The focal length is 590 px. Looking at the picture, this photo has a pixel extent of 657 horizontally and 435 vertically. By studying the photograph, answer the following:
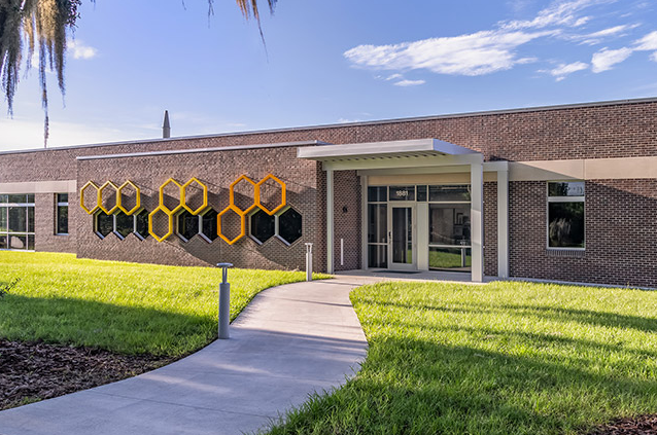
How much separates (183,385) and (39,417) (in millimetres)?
1424

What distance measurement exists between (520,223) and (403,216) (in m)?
4.42

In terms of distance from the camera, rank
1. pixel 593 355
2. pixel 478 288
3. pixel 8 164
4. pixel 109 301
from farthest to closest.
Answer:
pixel 8 164, pixel 478 288, pixel 109 301, pixel 593 355

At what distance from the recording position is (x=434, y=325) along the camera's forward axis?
9.42 meters

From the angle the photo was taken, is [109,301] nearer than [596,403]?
No

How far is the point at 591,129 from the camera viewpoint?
637 inches

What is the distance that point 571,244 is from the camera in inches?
654

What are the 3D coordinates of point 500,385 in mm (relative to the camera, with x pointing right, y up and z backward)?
(1808, -1756, -6089)

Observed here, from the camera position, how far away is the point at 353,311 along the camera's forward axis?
11320 mm

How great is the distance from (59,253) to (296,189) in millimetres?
14962

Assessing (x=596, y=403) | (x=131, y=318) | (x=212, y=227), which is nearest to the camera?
(x=596, y=403)

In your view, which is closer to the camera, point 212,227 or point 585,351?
point 585,351

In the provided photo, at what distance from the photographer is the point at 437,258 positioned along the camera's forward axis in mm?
19817

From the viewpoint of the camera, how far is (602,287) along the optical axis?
15.2 m

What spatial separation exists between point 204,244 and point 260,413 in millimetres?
16566

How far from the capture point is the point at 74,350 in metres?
8.15

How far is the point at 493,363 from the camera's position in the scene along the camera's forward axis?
6.90 m

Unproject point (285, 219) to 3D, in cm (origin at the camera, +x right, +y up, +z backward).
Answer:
(-137, -6, -1976)

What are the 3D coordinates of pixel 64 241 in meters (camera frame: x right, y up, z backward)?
(-12.26, -1.09, -29.07)

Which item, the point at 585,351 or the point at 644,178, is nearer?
the point at 585,351

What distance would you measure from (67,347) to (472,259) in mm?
11183

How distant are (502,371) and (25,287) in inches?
468

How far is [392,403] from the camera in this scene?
545cm
